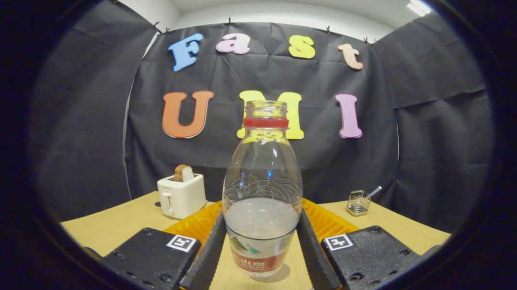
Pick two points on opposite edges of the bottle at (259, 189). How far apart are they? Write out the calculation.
True size ≈ 5.5 cm
Endpoints: (223, 189), (302, 189)
Apparent size = 302 - 223 = 79 px
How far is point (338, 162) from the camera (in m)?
0.804
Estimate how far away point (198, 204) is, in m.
0.557
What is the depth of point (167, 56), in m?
0.844
